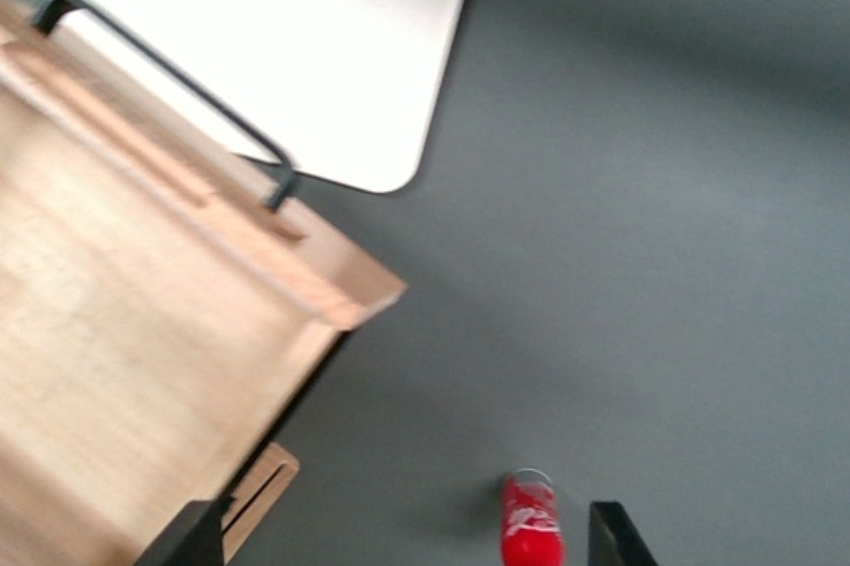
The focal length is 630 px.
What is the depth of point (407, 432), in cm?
62.6
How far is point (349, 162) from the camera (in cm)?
58.9
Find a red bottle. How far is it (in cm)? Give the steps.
Location: (529, 547)
Endpoints: (500, 548), (563, 548)
Apparent size = 563 − 500 = 63 px
True size ≈ 5.2 cm
Depth = focal length × true size / apparent size = 630 × 5.2 / 63 = 52.0 cm
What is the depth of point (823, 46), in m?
0.539
